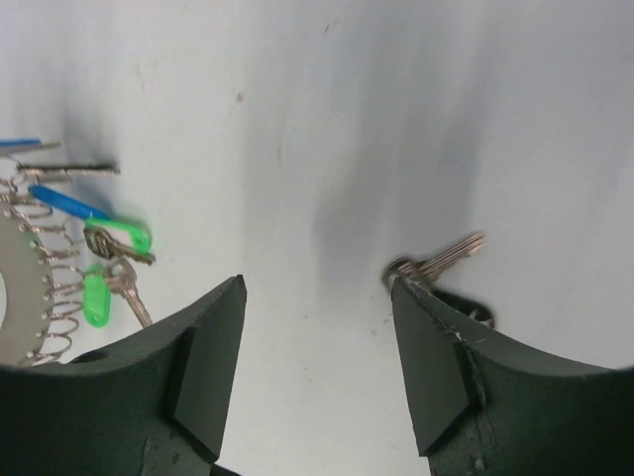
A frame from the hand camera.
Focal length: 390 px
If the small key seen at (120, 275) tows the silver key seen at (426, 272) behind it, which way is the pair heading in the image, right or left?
left
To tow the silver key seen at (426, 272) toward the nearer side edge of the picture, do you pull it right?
yes
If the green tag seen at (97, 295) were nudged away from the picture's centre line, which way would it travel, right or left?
left
